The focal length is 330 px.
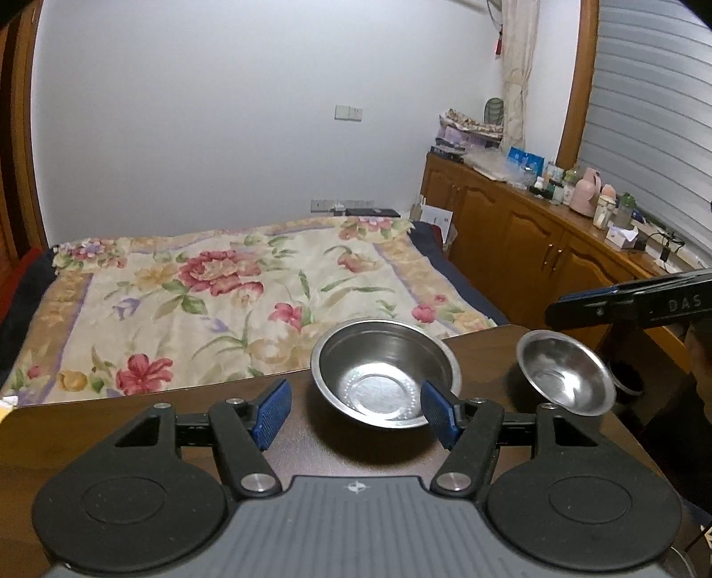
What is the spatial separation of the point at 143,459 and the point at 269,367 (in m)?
0.644

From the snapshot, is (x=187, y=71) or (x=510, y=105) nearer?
(x=187, y=71)

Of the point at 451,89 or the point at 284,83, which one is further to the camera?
the point at 451,89

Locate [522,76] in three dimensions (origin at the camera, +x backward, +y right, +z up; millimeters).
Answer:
(-1476, 1002, 1432)

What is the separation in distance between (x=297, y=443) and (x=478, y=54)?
2521mm

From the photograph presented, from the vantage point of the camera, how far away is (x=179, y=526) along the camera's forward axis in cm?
4.2

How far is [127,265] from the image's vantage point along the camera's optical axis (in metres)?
0.896

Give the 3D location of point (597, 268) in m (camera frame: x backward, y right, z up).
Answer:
(-1.068, 0.956, 0.162)

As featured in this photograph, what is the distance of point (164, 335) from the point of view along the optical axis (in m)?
0.696

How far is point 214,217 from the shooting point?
5.993ft

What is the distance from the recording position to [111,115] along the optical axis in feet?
3.923

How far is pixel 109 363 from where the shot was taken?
1.900 ft

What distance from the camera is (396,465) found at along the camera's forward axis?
25.0 centimetres

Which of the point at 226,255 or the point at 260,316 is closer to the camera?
the point at 260,316

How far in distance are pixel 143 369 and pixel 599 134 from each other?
87.13 inches

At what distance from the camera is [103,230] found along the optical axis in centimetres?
155.2

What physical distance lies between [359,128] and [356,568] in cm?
212.0
